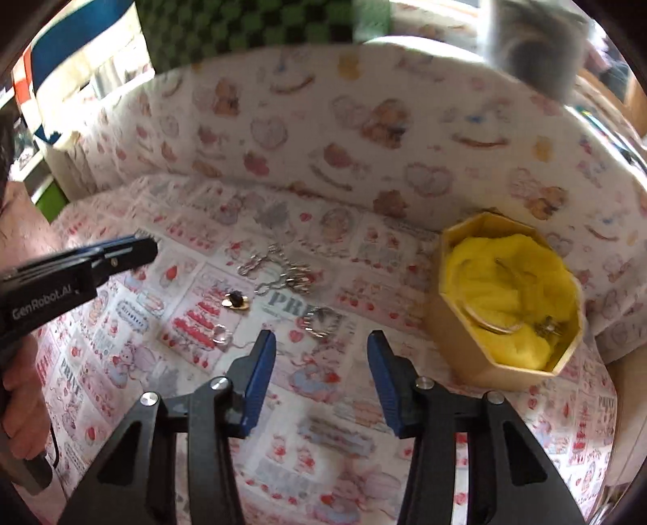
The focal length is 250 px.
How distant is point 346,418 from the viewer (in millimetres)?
119

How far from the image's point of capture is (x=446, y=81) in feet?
0.314

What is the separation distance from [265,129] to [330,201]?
0.280 ft

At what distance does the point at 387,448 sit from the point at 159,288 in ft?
0.641

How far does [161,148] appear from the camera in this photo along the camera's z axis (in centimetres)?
22.7

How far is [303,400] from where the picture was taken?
126 millimetres

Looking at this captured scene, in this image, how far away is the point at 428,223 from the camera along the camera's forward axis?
0.621 ft

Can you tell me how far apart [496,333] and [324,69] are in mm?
196

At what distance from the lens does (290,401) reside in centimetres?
12.6

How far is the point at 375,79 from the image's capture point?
113mm

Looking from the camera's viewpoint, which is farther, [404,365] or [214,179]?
[214,179]

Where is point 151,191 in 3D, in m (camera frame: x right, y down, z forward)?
(-0.214, -0.102, 0.246)

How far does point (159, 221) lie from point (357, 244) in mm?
196

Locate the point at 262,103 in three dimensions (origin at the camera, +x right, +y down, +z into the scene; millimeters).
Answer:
(-46, -129, 153)

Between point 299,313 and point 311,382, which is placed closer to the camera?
point 311,382

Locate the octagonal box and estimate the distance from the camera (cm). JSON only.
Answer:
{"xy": [508, 299], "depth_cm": 13.8}

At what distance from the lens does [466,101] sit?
10.0 centimetres
